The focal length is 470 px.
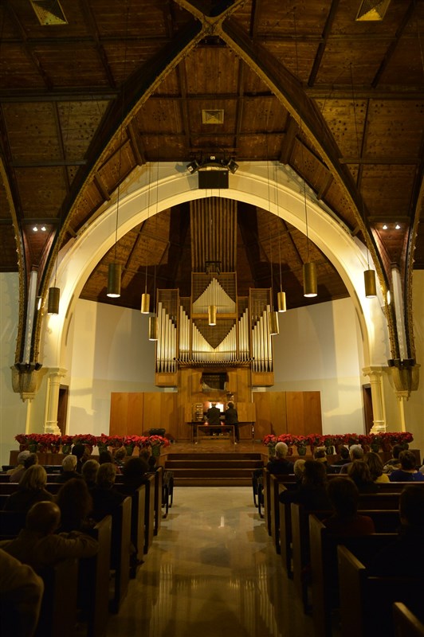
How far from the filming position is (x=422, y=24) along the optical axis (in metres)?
6.96

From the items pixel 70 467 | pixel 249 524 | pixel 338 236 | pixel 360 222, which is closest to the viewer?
pixel 70 467

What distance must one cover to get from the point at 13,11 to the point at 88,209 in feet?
17.5

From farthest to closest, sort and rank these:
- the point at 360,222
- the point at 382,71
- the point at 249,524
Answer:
the point at 360,222 → the point at 382,71 → the point at 249,524

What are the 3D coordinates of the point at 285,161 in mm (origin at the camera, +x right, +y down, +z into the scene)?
(1967, -4200, 12477)

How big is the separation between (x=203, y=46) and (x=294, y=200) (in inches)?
183

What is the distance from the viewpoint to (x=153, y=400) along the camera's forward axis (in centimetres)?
1405

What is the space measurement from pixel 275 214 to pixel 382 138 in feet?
15.6

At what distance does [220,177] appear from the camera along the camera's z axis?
12.4 metres

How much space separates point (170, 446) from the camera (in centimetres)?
1168

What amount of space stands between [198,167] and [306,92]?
4.52m

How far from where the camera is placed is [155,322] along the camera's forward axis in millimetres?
12461

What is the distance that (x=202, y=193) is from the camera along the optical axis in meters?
12.7

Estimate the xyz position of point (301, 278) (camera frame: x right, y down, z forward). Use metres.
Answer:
(2.91, -1.31, 15.17)

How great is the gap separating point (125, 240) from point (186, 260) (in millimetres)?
2470

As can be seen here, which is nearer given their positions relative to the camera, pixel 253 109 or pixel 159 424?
pixel 253 109

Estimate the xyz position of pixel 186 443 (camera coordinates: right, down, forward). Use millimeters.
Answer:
(-684, 3421, 12742)

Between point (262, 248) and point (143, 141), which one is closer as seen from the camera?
point (143, 141)

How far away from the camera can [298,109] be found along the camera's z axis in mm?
8375

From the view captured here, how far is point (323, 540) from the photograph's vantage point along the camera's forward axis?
270cm

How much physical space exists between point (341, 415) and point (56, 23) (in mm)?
11915

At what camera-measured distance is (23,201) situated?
9.54 meters

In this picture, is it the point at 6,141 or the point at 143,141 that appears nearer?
the point at 6,141
